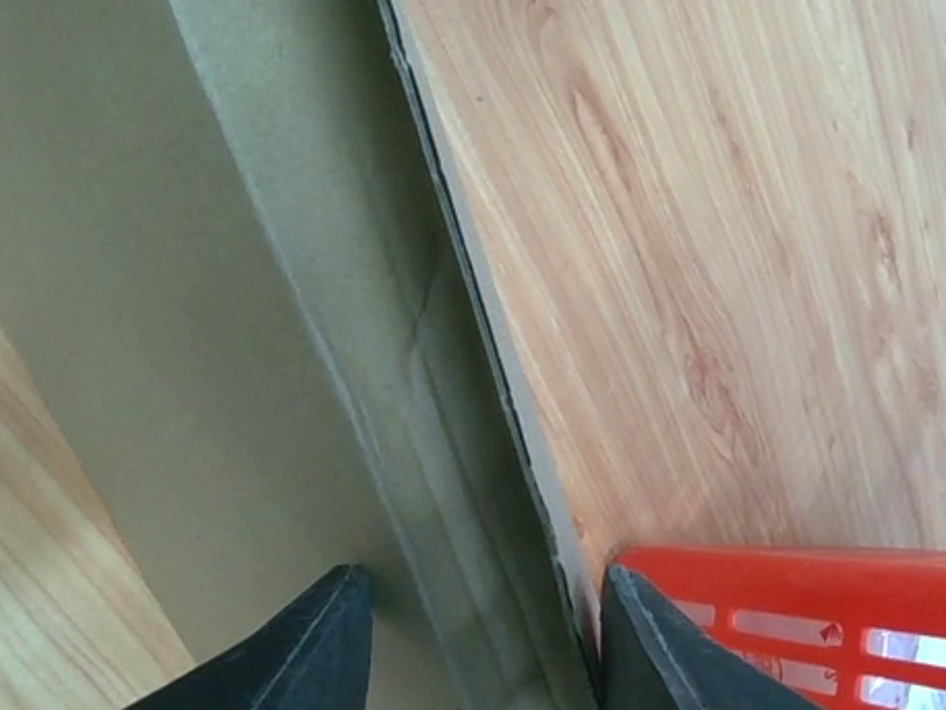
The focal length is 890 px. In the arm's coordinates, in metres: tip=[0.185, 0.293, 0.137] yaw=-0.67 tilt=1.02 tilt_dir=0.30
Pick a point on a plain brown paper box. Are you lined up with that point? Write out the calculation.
Plain brown paper box: at (164, 137)
Where the gripper would land if lowered straight down: (446, 592)
Gap right in the image ≈ -0.043 m
Gap up in the image ≈ 0.068 m
Image right, in the arm's axes = (cos(yaw), sin(yaw)) = (cos(-0.67), sin(-0.67)) = (0.784, -0.621)
Image up, in the arm's axes = (-sin(yaw), cos(yaw)) = (0.621, 0.784)
Move = gap right × image right + gap up × image up = -0.043 × (0.784, -0.621) + 0.068 × (0.621, 0.784) = (0.009, 0.080) m
New position = tip + move = (0.185, 0.293) + (0.009, 0.080) = (0.194, 0.373) m
Length of the move = √(0.009² + 0.080²) = 0.081 m
Lined up (within 0.02 m)? 0.081 ≥ 0.02, so no
